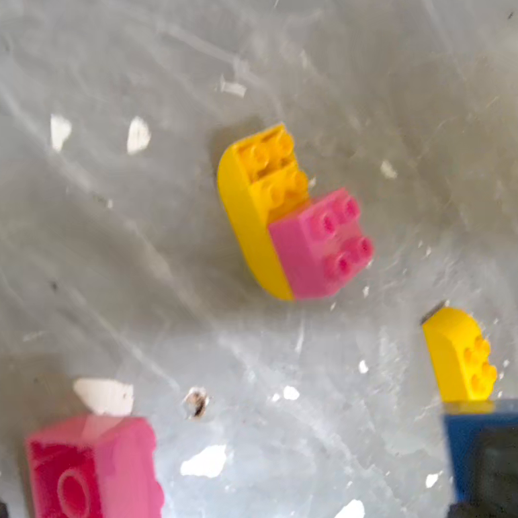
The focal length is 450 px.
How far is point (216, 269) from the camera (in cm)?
18.7
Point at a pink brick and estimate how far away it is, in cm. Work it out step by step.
Position in the image: (321, 244)
Opposite edges: (308, 205), (341, 288)
Span in pixels = √((341 − 308)² + (288 − 205)²) = 89 px
True span ≈ 3.1 cm
Distance = focal length × true span / span in pixels = 450 × 3.1 / 89 = 15.7 cm
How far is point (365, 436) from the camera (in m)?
0.232
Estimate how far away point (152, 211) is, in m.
0.171
